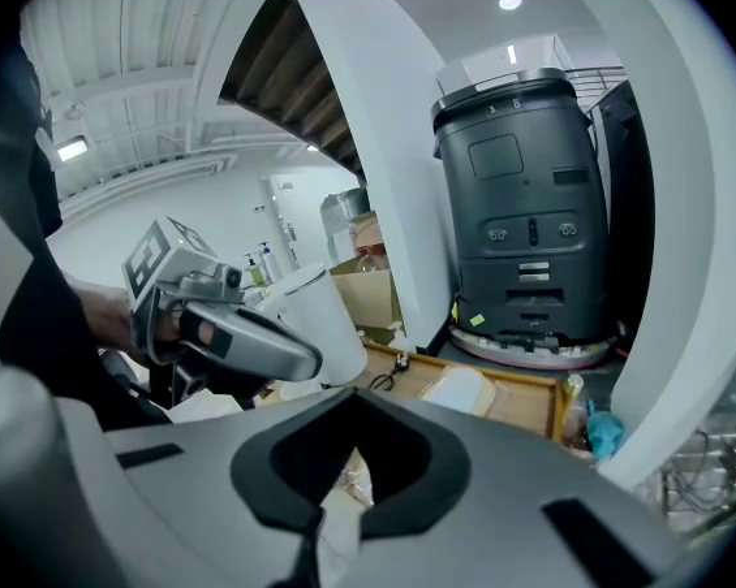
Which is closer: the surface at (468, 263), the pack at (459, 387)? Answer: pack at (459, 387)
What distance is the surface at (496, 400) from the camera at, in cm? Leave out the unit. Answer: 26.4
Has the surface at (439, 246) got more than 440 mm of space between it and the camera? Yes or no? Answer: Yes.
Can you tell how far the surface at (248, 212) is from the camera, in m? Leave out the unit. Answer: 2.514
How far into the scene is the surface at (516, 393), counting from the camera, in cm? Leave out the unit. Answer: 25.8
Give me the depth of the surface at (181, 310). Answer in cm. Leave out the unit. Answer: 11.3
